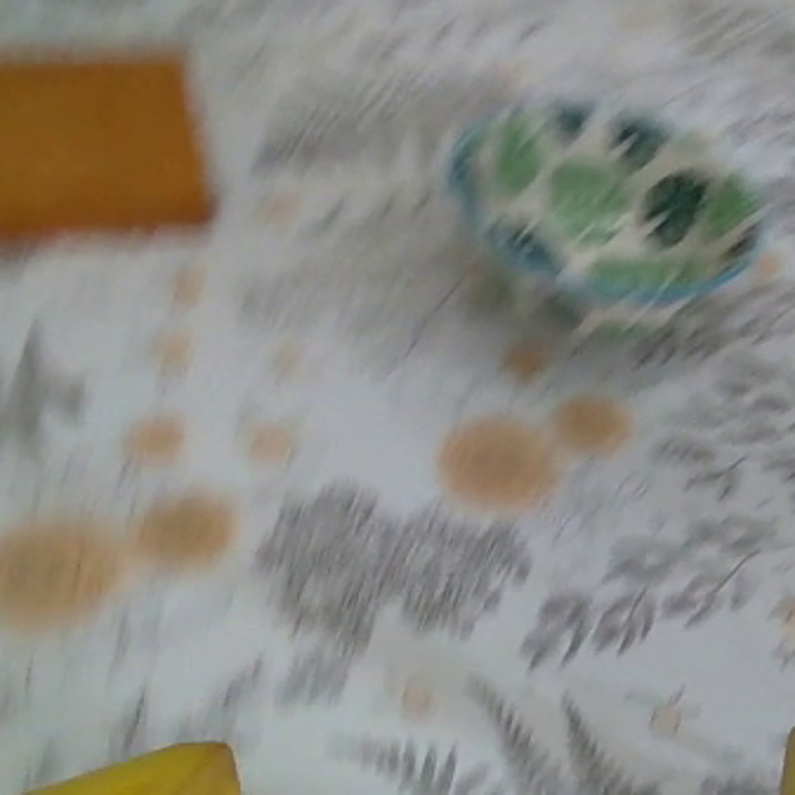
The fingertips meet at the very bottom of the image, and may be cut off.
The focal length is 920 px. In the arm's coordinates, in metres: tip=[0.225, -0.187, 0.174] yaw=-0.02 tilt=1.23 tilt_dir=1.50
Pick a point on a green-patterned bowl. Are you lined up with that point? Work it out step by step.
Green-patterned bowl: pixel (598, 204)
Spot straight below the gripper: below the image
Gap right in the image ≈ 0.060 m
Gap up in the image ≈ 0.311 m
Image right, in the arm's axes = (cos(yaw), sin(yaw)) = (cos(-0.02), sin(-0.02)) = (1.000, -0.020)
Image up, in the arm's axes = (-sin(yaw), cos(yaw)) = (0.020, 1.000)
Move = gap right × image right + gap up × image up = 0.060 × (1.000, -0.020) + 0.311 × (0.020, 1.000) = (0.066, 0.310) m
Goal = tip + move = (0.225, -0.187) + (0.066, 0.310) = (0.291, 0.123) m
Length of the move = √(0.066² + 0.310²) = 0.317 m
Lined up (within 0.02 m)? 0.317 ≥ 0.02, so no
